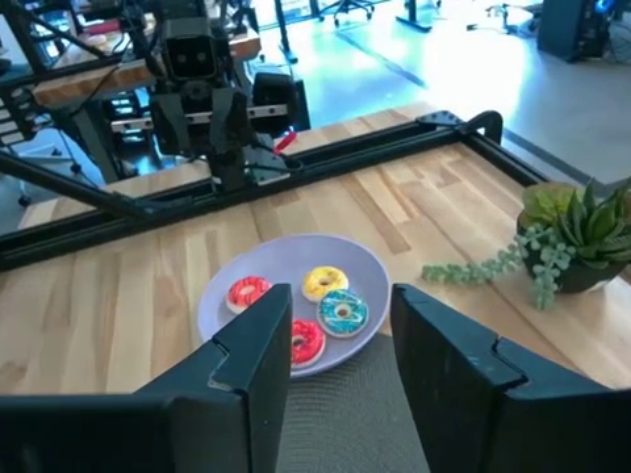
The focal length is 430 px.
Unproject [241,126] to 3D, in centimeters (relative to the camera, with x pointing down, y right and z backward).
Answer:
(-10.7, -7.3, -41.7)

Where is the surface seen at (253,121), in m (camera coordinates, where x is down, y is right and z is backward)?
(-0.118, -0.064, -0.439)

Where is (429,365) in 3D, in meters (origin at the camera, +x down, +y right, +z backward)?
(0.026, 0.022, -0.085)

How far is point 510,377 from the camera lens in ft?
0.21

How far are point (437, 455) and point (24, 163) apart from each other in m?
0.61

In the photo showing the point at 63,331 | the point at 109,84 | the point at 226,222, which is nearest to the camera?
the point at 63,331

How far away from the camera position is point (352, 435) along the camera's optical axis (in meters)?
0.34

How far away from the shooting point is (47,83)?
1.46 meters

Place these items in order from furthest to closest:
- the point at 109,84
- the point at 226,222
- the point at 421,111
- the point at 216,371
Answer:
1. the point at 109,84
2. the point at 421,111
3. the point at 226,222
4. the point at 216,371

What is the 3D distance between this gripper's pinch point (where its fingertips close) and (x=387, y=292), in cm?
32.0

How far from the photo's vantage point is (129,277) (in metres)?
0.54

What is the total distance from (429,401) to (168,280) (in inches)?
19.06

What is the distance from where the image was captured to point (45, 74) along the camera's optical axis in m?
1.47

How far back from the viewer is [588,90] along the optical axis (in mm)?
2862

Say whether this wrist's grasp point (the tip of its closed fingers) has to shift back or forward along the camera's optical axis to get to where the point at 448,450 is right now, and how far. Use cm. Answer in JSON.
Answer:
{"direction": "back", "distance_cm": 3.2}

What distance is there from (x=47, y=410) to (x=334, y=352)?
368 mm

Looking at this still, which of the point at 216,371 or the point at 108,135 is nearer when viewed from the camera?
the point at 216,371

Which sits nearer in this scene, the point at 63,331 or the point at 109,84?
the point at 63,331

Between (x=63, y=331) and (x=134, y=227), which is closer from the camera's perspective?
(x=63, y=331)

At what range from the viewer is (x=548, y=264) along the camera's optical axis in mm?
378

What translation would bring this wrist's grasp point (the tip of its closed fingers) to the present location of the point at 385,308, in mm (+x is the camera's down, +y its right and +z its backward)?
(49, 57, -294)

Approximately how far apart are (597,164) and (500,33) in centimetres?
243.5

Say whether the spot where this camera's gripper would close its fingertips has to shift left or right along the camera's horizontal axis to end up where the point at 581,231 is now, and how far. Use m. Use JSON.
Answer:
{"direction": "right", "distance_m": 0.219}

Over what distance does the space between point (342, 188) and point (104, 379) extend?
1.274ft

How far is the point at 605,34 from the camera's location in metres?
3.13

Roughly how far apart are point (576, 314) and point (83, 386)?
47.8 centimetres

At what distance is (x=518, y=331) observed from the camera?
391mm
